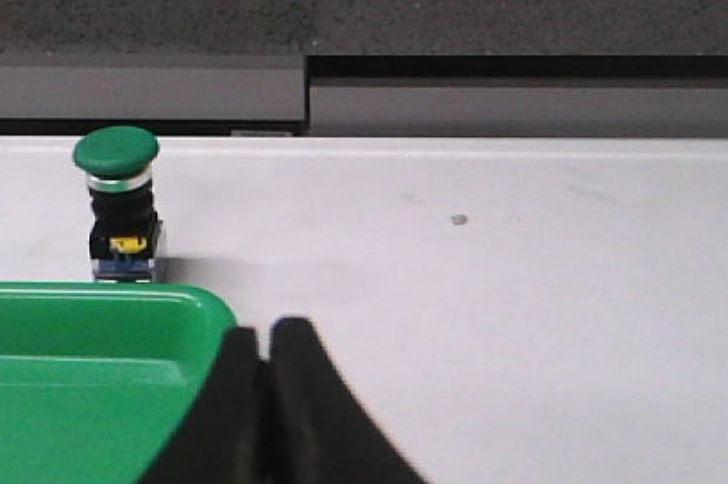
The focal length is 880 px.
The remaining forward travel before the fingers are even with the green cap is 267 mm.
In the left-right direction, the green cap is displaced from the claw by 67 mm left.
